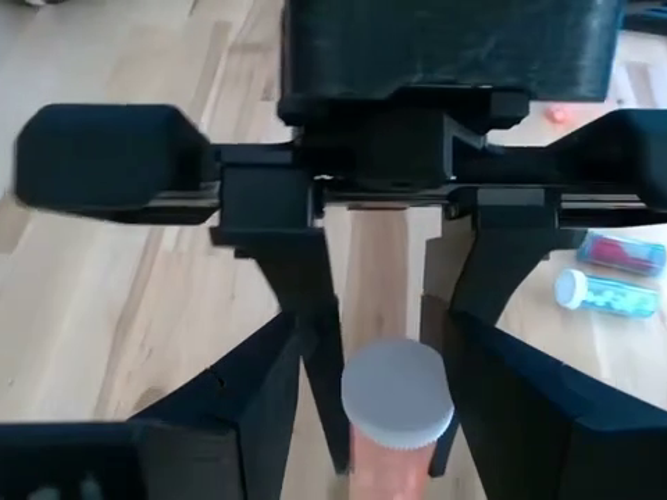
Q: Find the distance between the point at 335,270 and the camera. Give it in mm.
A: 319
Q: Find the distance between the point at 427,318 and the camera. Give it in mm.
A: 156
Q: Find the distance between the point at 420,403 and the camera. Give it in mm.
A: 103
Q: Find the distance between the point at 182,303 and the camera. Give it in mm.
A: 297
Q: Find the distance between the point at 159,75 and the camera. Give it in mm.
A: 389
